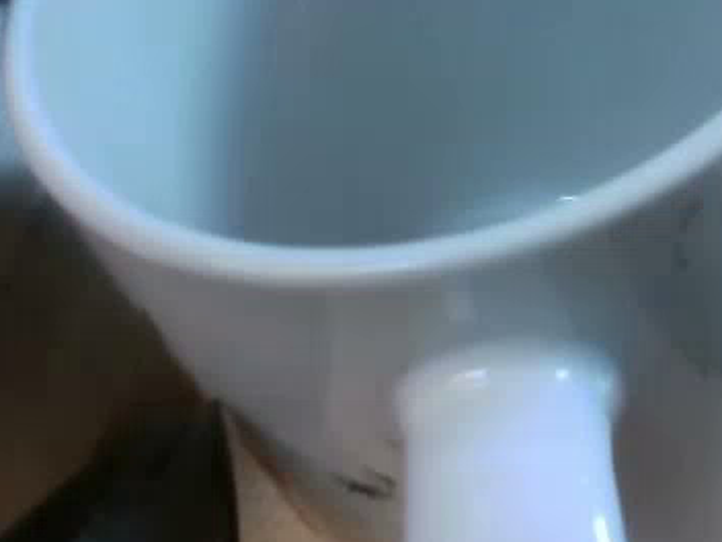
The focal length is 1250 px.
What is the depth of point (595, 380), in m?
0.102
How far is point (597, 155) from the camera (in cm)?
18.8
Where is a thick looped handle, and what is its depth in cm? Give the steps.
Position in the image: (507, 504)
Opposite edges: (404, 512), (619, 505)
Apparent span = √((619 - 404)² + (512 - 505)²) = 215 px
Actual span ≈ 1.7 cm
Depth = focal length × actual span / apparent span = 1250 × 1.7 / 215 = 9.9 cm
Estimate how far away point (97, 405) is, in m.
0.178
